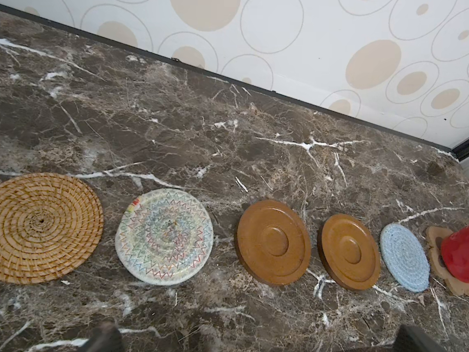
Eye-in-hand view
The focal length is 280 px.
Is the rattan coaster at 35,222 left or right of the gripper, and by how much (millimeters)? 215 to the left
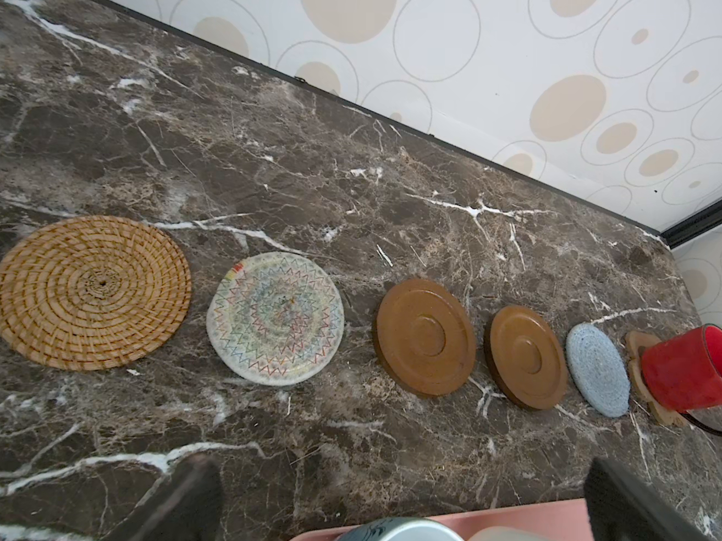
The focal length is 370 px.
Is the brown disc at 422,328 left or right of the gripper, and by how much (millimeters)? 21 to the right
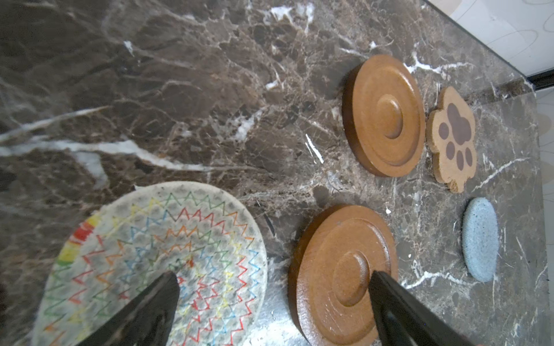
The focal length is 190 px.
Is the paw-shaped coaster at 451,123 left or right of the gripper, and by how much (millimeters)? 228 to the right
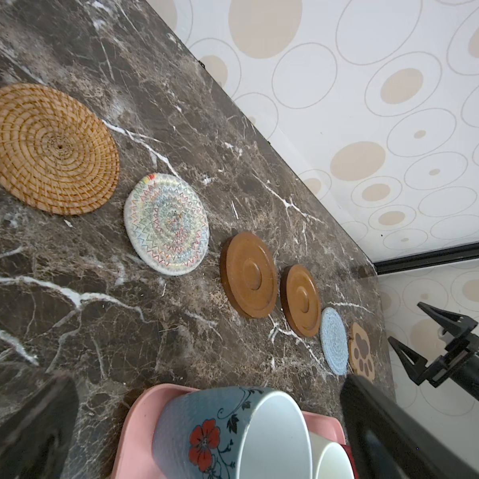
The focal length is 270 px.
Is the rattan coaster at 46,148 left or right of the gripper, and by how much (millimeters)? 129 to the left
